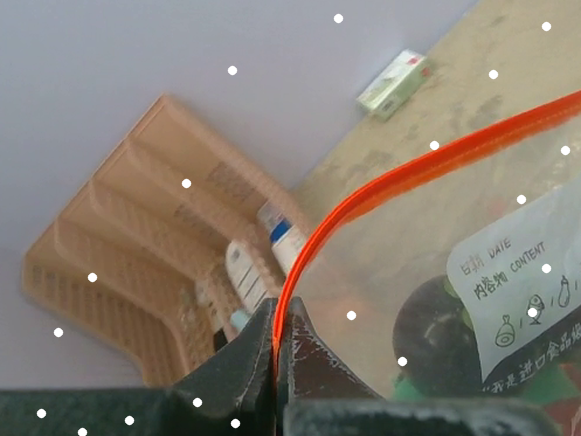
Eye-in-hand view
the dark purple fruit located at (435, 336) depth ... 171 mm
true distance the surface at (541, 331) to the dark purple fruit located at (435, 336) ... 56 mm
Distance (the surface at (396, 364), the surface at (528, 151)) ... 117 mm
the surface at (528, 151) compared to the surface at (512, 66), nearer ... The surface at (528, 151)
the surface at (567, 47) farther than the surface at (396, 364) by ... 416 mm
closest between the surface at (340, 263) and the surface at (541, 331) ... The surface at (340, 263)
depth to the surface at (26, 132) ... 614 mm
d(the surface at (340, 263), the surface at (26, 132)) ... 606 mm
